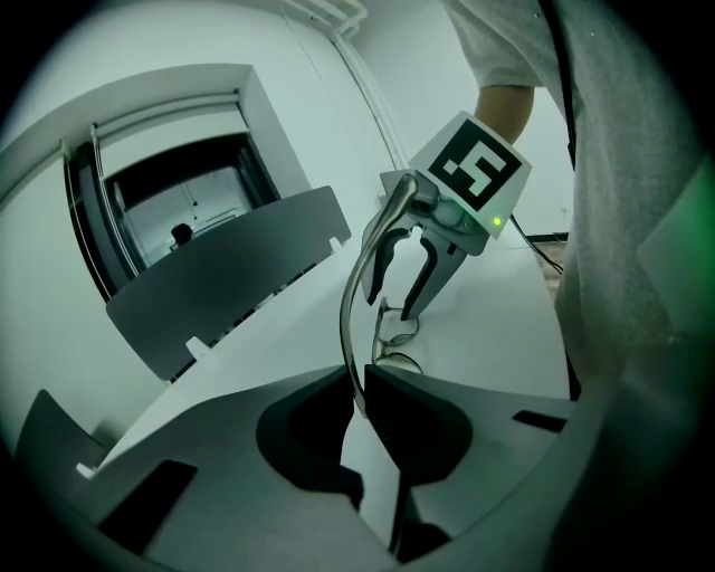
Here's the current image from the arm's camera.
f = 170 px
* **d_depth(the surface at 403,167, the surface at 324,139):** 23 inches.
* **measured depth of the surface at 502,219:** 4 inches.
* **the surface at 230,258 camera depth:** 15 inches.
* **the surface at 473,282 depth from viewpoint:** 8 inches.
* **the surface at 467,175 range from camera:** 4 inches.
